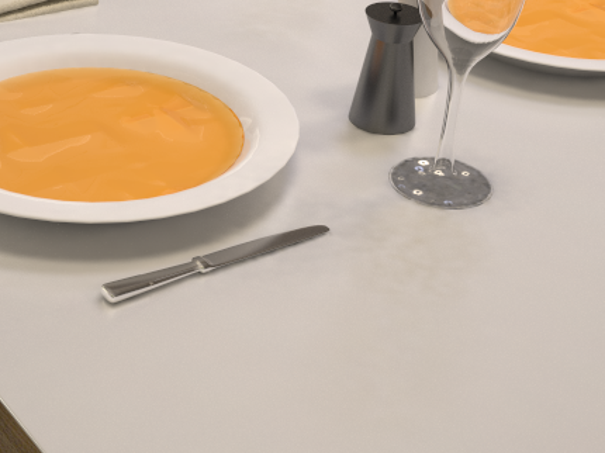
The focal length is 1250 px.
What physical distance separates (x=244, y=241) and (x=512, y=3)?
0.26 meters

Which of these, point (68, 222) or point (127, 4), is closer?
point (68, 222)

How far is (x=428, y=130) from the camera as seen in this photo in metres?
1.08

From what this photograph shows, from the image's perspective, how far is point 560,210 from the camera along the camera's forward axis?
0.98 meters

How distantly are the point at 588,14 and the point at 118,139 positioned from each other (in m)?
0.57

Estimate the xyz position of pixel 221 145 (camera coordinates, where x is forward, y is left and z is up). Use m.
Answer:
(0.98, 0.06, 0.06)

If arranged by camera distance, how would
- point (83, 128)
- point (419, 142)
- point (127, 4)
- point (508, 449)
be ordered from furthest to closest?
point (127, 4) → point (419, 142) → point (83, 128) → point (508, 449)

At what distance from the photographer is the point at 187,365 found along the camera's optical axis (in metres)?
0.78

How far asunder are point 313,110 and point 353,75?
0.29 ft

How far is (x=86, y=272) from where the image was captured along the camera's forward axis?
2.79 ft

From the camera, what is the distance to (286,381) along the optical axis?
769 mm

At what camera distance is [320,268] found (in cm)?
88

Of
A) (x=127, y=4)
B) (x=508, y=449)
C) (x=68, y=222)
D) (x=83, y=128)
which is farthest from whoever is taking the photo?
(x=127, y=4)

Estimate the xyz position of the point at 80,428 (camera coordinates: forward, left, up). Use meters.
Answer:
(0.72, 0.13, -0.11)

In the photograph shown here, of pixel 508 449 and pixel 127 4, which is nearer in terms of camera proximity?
pixel 508 449

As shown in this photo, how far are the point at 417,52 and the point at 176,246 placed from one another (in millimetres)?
343

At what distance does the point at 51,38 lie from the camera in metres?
1.10

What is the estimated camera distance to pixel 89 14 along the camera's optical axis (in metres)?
1.23

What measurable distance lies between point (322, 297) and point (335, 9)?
531mm

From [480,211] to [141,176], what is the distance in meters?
0.26

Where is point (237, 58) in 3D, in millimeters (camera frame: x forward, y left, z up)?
(1174, 62, 159)

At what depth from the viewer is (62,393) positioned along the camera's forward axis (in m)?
0.74

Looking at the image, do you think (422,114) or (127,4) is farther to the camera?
(127,4)
